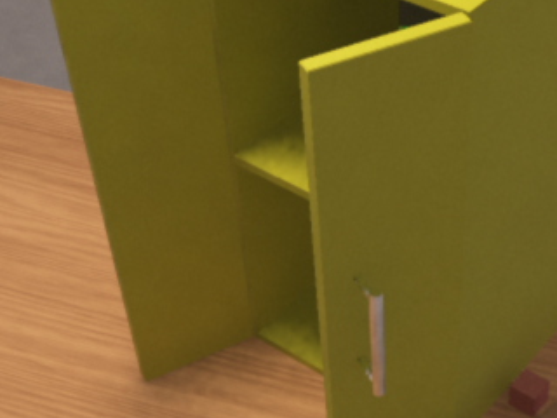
Between the surface at 145,183 and the surface at 275,338, the lens is nearest to the surface at 145,183.
The block seen at 528,392 has a depth from the camera of 1104 mm.
The estimated depth of the surface at 249,70 from the camera is 1037 mm.
When the surface at 227,342 and the surface at 211,58 are compared by camera distance, the farther is the surface at 227,342.
Measured from the camera, the surface at 477,39 is 804 mm away.
The camera sees the surface at 143,392 at a depth of 1185 mm.
